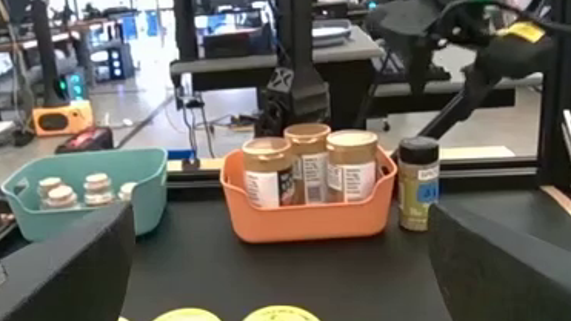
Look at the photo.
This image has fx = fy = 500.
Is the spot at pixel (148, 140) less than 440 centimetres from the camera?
yes
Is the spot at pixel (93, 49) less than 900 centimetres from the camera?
yes
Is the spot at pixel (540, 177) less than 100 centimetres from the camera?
yes
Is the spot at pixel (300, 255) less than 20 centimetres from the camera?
no
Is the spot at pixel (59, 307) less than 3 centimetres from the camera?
no
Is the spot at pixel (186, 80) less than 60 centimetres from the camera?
no
